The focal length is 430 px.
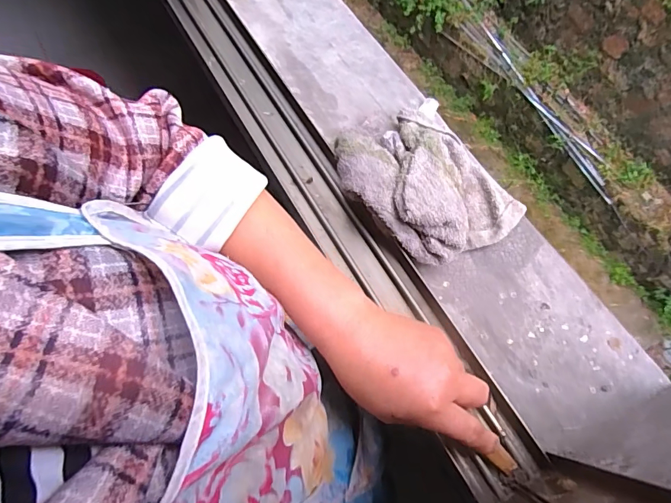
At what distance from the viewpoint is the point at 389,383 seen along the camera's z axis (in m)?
0.301

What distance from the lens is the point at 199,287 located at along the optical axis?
231 mm

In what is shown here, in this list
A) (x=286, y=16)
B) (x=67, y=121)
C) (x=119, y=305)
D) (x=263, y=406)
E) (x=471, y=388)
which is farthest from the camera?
(x=286, y=16)

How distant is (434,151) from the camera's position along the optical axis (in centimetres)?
42.5

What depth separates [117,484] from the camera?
0.178m

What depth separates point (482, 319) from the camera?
1.332 ft

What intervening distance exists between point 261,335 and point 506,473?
0.792 ft

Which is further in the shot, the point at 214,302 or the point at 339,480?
the point at 339,480

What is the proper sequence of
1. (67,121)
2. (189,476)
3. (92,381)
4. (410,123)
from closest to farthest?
(92,381), (189,476), (67,121), (410,123)

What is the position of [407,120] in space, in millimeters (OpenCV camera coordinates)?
(81, -146, 467)

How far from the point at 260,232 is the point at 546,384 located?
11.31 inches

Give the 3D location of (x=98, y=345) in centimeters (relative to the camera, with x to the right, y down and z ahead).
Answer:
(-9.4, 3.7, 17.8)

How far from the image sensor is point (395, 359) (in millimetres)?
306

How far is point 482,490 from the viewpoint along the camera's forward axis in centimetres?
34.1

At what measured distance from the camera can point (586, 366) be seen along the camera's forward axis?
0.376 meters

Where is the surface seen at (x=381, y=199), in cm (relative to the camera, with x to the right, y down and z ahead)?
(4.4, -4.9, 39.8)

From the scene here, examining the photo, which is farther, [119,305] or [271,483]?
[271,483]

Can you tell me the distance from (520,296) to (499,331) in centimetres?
4.3

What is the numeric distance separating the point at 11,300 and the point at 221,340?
0.082 meters

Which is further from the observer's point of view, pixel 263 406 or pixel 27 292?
pixel 263 406

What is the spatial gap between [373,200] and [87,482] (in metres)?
0.294

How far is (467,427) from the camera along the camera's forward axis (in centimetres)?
30.1

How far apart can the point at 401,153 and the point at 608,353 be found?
27.9 cm
